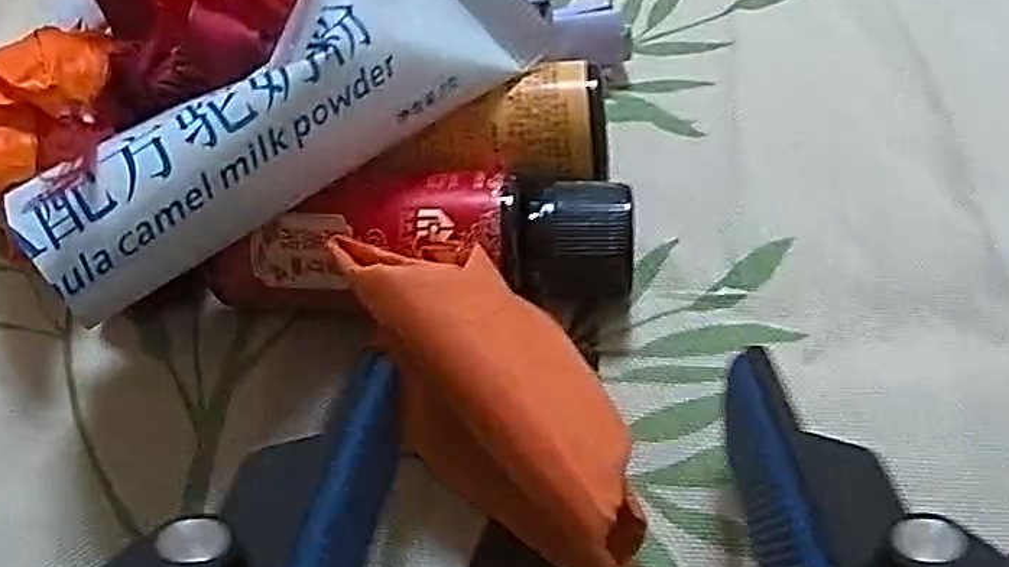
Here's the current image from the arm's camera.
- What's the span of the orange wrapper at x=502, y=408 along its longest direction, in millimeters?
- 61 millimeters
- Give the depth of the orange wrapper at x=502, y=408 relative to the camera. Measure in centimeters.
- 10.8 centimeters
